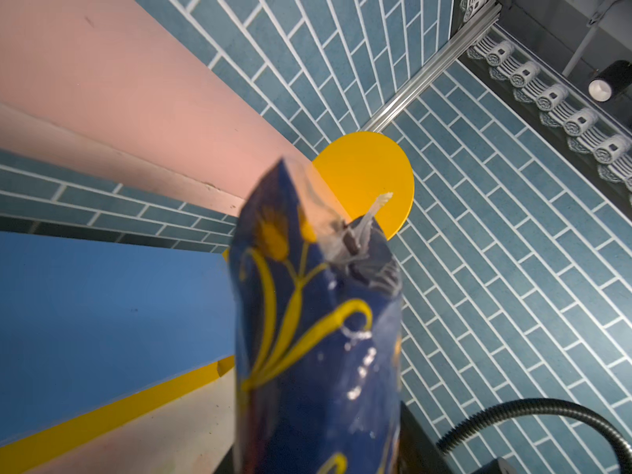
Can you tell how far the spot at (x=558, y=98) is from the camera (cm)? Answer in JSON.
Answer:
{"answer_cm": 58.5}
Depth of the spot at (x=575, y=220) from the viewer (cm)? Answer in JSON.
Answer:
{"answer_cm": 54.3}
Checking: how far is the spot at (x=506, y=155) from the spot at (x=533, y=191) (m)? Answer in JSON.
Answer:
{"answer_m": 0.099}
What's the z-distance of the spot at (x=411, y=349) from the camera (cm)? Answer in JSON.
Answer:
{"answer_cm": 65.2}
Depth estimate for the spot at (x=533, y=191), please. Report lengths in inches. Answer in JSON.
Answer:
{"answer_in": 23.0}
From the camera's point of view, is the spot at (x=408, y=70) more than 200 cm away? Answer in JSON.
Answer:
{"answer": false}
